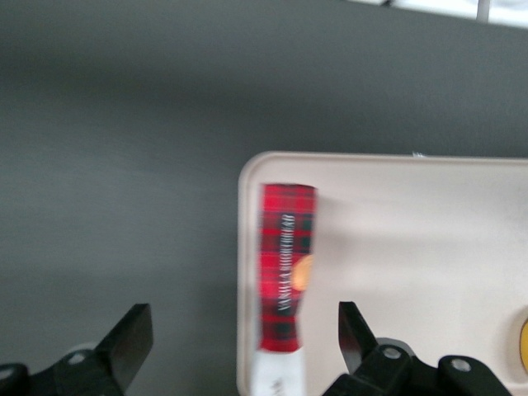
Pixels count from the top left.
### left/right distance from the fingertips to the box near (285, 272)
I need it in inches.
1.0 in right or so.

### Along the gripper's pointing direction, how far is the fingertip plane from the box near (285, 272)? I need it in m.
0.066 m ahead.

